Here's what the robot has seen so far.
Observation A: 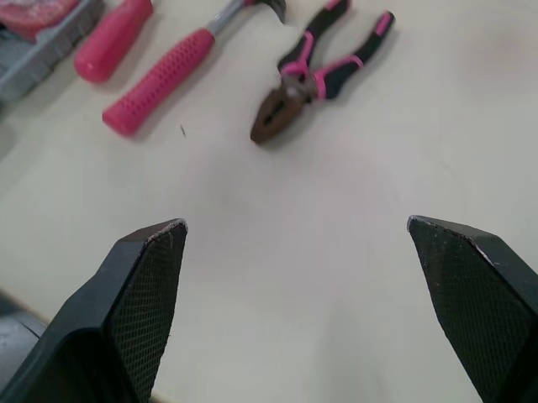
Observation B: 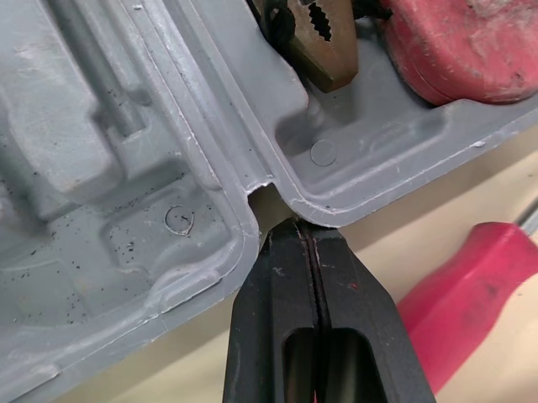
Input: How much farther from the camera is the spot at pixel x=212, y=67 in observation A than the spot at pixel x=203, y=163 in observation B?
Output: 159 millimetres
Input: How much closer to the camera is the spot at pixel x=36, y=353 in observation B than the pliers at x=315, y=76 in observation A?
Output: 142 millimetres
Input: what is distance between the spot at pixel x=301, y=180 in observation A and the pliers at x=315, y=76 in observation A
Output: approx. 74 millimetres
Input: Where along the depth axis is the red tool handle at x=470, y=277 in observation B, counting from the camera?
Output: approx. 93 millimetres
